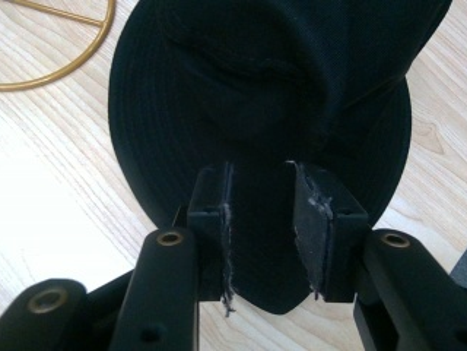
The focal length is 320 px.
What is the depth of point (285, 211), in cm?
22.8
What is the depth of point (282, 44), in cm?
12.4
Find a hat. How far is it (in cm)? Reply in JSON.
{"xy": [254, 81], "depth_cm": 14.5}
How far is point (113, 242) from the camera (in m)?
0.227
